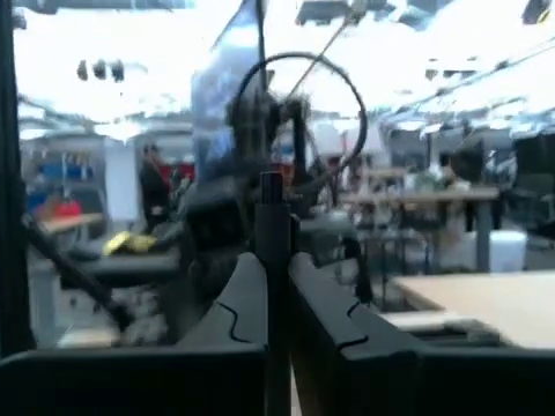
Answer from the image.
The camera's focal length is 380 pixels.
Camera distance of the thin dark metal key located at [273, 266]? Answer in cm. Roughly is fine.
10 centimeters
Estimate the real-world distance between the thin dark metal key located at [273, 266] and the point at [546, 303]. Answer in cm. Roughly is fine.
102 centimeters
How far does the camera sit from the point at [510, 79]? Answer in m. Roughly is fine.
4.21 meters
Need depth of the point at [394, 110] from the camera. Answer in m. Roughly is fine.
4.24 meters
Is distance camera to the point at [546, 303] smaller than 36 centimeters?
No
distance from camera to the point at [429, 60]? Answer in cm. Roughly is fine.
423 centimeters
